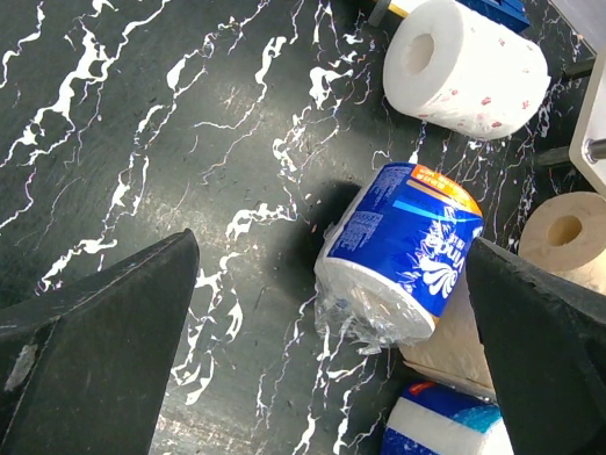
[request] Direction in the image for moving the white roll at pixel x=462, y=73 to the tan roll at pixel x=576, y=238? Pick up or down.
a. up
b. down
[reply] b
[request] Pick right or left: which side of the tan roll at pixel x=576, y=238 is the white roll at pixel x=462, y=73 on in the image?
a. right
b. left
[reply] b
